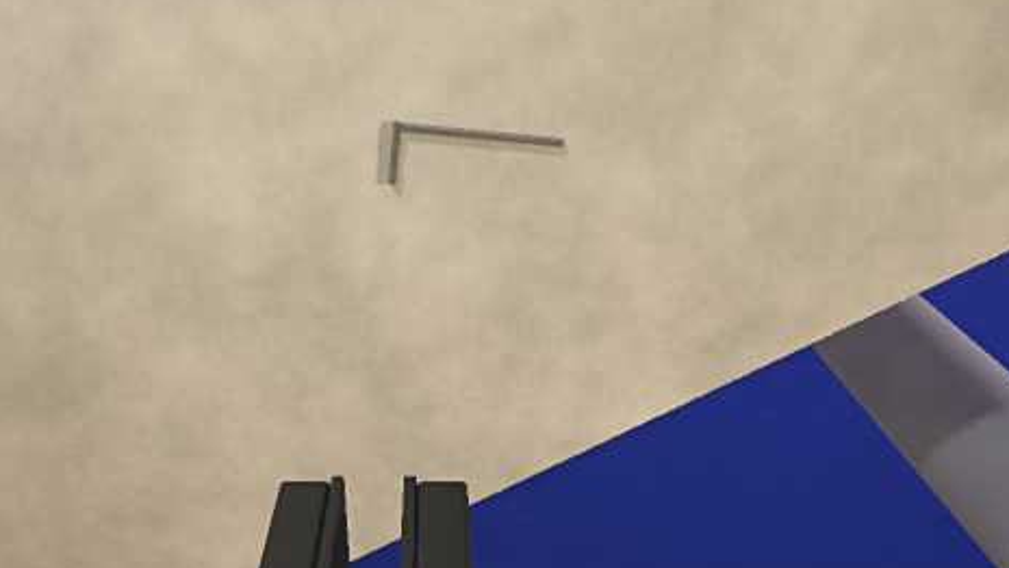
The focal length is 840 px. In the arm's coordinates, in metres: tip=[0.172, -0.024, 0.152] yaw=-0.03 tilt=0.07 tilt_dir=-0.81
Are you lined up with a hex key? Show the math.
Hex key: pixel (458, 133)
Where the gripper would land: (382, 122)
Error right in the image: about 0.033 m
Error up in the image: about -0.004 m
Image right, in the arm's axes = (cos(yaw), sin(yaw)) = (cos(-0.03), sin(-0.03)) = (1.000, -0.030)
Image up, in the arm's axes = (-sin(yaw), cos(yaw)) = (0.030, 1.000)
Move = error right * image right + error up * image up = 0.033 * (1.000, -0.030) + (-0.004) * (0.030, 1.000) = (0.033, -0.005) m
Target = tip + move = (0.172, -0.024) + (0.033, -0.005) = (0.205, -0.029) m
Length of the move = sqrt(0.033^2 + (-0.005)^2) = 0.033 m
Lined up (within 0.02 m)? 0.033 >= 0.02, so no
